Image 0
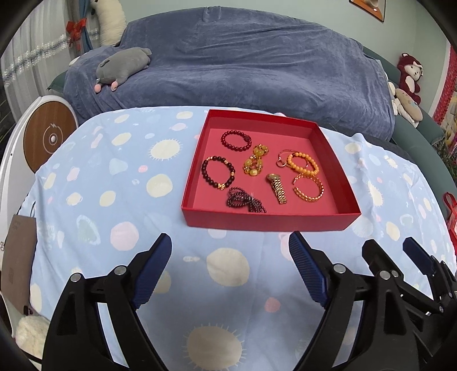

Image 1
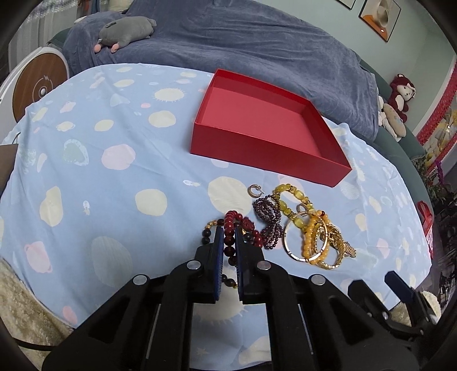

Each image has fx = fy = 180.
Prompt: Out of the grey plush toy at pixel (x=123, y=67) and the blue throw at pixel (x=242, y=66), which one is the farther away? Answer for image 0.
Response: blue throw

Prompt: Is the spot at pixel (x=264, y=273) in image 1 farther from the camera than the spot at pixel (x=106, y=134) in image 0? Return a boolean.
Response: False

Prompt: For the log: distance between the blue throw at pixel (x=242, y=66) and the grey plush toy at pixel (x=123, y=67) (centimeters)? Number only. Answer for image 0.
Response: 75.3

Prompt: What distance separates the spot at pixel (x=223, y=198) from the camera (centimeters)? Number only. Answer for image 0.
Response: 26.1

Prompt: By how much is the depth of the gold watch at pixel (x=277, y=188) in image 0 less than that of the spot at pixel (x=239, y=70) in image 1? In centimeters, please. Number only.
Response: 49.1

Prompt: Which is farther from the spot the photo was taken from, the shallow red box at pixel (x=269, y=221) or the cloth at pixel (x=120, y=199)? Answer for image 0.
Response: cloth

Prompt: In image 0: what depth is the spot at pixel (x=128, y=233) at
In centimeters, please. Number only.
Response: 21.2

